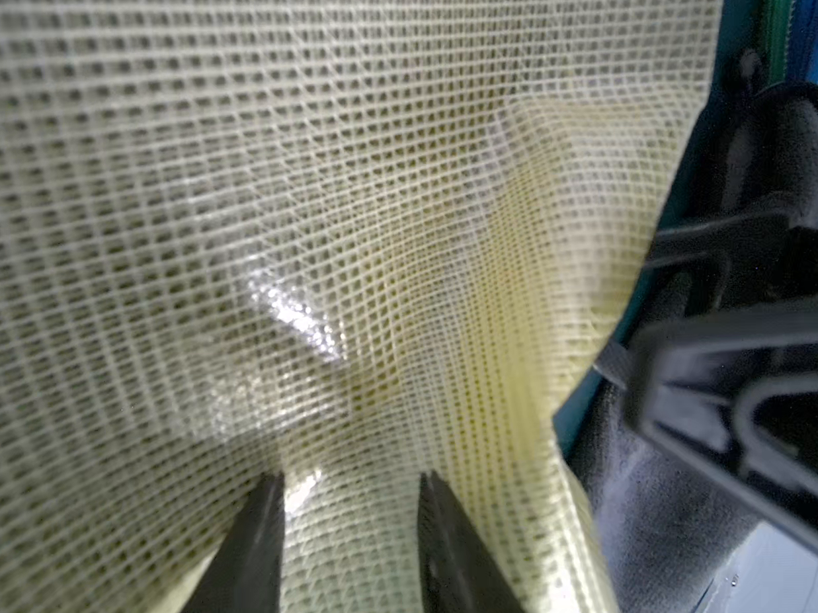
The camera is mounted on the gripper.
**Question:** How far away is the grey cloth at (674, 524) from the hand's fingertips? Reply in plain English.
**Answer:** Straight-line range from the fingertips to the grey cloth at (674, 524): 0.191 m.

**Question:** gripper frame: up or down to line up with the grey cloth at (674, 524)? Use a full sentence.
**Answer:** For pointing at the grey cloth at (674, 524), the required vertical shift in gripper coordinates is down.

